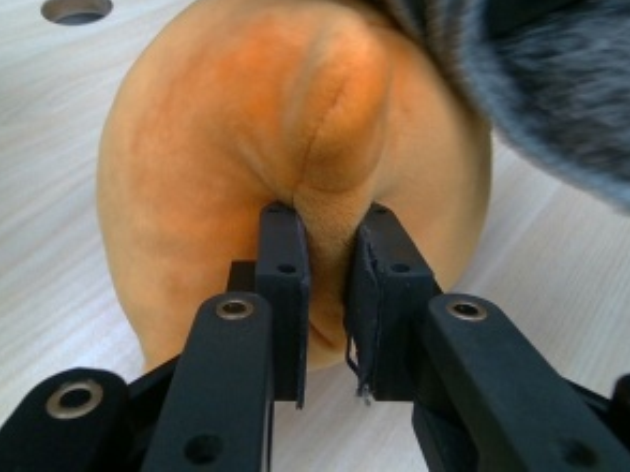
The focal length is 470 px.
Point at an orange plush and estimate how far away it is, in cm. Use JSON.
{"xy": [283, 104], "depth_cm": 8.6}
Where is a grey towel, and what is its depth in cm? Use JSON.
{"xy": [603, 84], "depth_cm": 9.1}
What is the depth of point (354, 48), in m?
0.08
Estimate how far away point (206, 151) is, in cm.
9.5
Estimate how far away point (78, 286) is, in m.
0.20
